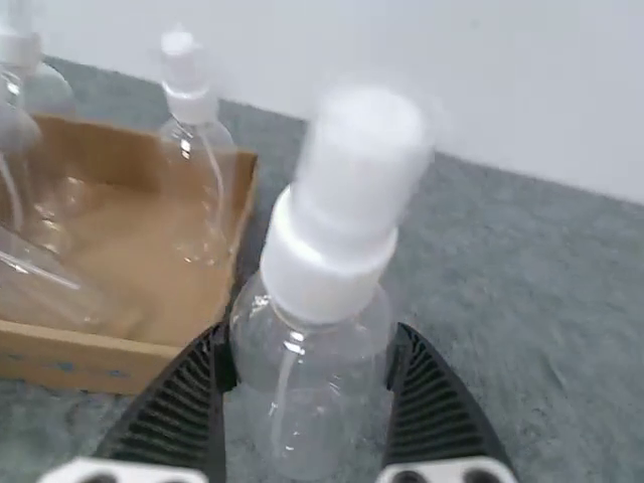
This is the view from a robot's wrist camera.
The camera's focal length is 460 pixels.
Operator: Camera distance of the upright bottle located at <313, 378>? No need to be exact. Use a full sentence.
Robot: The upright bottle located at <313, 378> has a depth from the camera of 11 cm.
Operator: How far does the camera sit from the spot at pixel <265, 316>? No need to be exact. Use a full sentence.
Robot: The spot at pixel <265, 316> appears at a camera distance of 11 cm.
Operator: what is distance between the spot at pixel <18, 435> and the upright bottle located at <313, 378>
No need to be exact. Use a full sentence.
Robot: The estimated distance from the upright bottle located at <313, 378> to the spot at pixel <18, 435> is 24 cm.
Operator: What's the depth to the spot at pixel <566, 91>? No need to be exact. Use a full sentence.
Robot: The range from the camera to the spot at pixel <566, 91> is 44 cm.
Operator: As seen in the photo, which lies farther from the camera: the spot at pixel <509, 306> or the spot at pixel <454, 122>? Use a full sentence.
Robot: Comparing the spot at pixel <454, 122> and the spot at pixel <509, 306>, the more distant object is the spot at pixel <454, 122>.
Operator: Taking 16 cm as the threshold, is the spot at pixel <18, 435> beyond it from the camera?
Robot: Yes
